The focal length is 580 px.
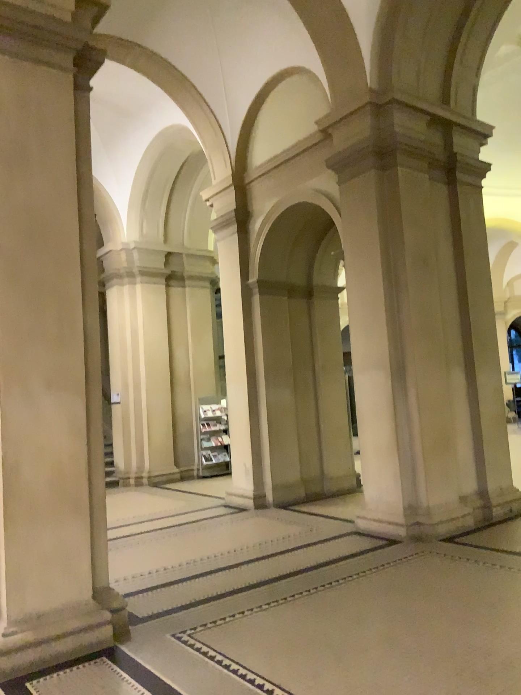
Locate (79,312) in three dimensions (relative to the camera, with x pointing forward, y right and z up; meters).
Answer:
(3.93, -1.23, 0.19)

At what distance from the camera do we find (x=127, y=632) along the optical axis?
384cm

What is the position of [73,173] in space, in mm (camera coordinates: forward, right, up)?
(4031, -1299, 1159)

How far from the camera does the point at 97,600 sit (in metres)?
3.85

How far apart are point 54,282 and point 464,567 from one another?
3916mm

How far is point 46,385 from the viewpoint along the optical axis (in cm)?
376

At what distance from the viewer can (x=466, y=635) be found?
3490mm

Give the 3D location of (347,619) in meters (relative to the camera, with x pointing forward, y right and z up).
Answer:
(3.83, 0.58, -1.85)

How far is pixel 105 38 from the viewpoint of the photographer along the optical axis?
14.3 feet

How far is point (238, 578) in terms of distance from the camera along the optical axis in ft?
15.7

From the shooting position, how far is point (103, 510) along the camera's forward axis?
162 inches

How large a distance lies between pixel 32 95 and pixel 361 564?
4454 mm

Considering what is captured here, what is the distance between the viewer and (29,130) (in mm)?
3895

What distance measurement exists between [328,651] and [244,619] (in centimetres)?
75

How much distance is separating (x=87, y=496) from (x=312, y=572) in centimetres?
205

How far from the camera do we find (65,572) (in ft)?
12.2
